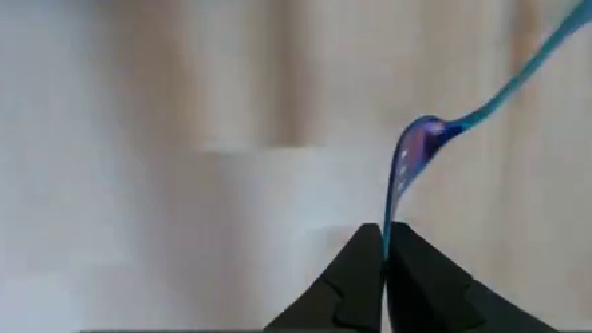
measured depth of the teal handle at <563, 31> (meters): 0.184
measured depth of the point at <166, 213> (meters): 0.199
depth at the point at <177, 256> (meters): 0.205
